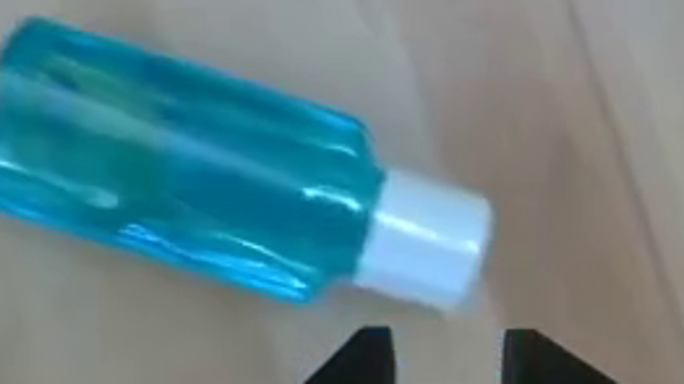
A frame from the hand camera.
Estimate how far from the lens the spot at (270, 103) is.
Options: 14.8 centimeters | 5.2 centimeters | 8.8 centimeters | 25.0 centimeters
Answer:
14.8 centimeters
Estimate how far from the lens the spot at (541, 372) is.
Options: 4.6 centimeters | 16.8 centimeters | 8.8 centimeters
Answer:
8.8 centimeters
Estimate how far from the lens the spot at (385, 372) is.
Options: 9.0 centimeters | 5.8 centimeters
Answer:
9.0 centimeters
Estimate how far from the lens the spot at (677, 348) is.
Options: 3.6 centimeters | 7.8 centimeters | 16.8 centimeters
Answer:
16.8 centimeters
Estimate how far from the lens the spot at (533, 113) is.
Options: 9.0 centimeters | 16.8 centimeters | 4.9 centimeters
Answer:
16.8 centimeters
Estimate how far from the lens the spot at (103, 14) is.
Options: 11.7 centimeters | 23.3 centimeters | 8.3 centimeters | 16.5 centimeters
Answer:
16.5 centimeters
